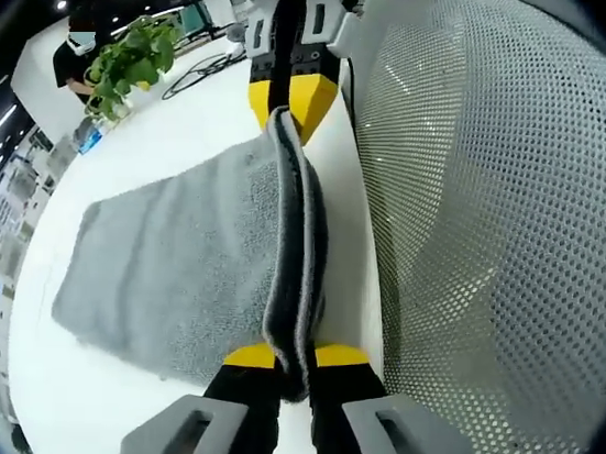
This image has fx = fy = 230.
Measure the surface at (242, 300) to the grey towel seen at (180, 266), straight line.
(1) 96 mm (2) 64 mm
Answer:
2
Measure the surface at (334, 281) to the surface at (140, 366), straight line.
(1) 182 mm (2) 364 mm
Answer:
1
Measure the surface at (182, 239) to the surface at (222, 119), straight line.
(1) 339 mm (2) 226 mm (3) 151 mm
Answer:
2
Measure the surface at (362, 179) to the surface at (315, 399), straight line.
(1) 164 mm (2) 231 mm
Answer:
1
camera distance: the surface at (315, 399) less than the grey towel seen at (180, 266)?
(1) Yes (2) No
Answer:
1
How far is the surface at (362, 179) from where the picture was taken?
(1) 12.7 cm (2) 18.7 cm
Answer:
2
